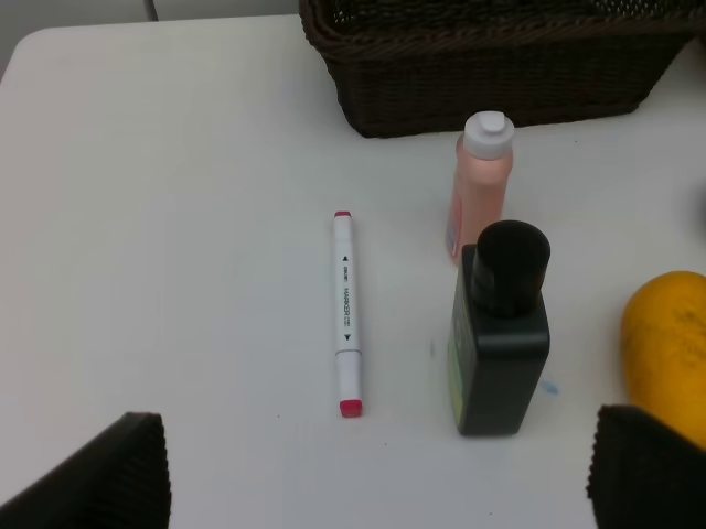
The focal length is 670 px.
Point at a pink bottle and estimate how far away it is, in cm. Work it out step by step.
Location: (482, 182)
Edge pixels: (454, 183), (505, 189)
Size in pixels = sqrt((505 - 454)^2 + (189 - 183)^2) = 51 px
Physical size ≈ 3.1 cm
Distance from the camera = focal length * physical size / size in pixels = 670 * 3.1 / 51 = 40.7 cm
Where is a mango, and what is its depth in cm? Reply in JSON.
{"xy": [667, 343], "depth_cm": 35.4}
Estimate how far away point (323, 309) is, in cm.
43.6
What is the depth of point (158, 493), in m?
0.118
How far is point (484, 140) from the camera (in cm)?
36.9
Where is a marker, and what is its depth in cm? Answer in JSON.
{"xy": [348, 314], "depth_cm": 41.5}
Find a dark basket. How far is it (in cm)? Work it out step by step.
Location: (496, 56)
Edge pixels: (328, 69), (666, 69)
Size in pixels = 666 - 328 = 338 px
Physical size ≈ 24.9 cm
Distance from the camera = focal length * physical size / size in pixels = 670 * 24.9 / 338 = 49.4 cm
